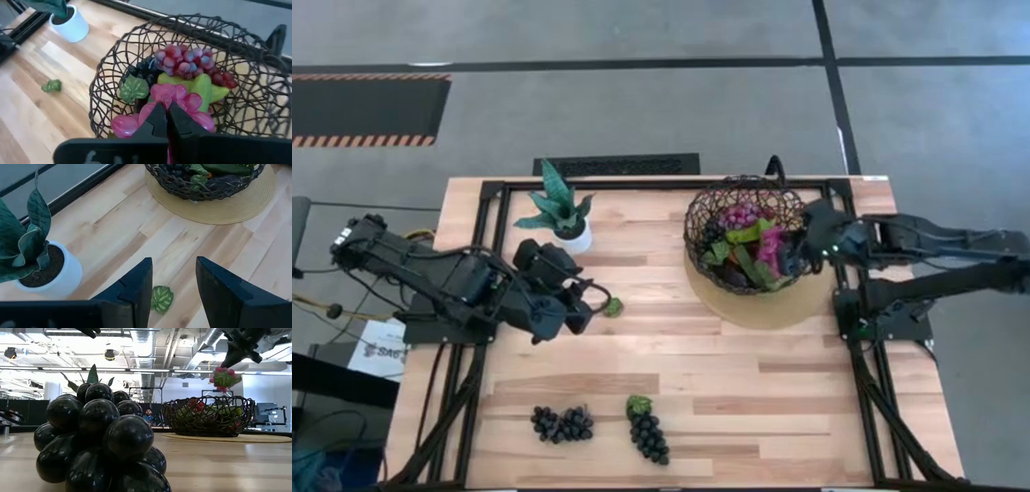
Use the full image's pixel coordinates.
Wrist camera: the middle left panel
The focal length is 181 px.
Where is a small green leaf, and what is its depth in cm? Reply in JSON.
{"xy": [160, 298], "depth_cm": 34.1}
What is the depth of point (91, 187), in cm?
49.6
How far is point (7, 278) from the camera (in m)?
0.219
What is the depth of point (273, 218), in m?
0.449
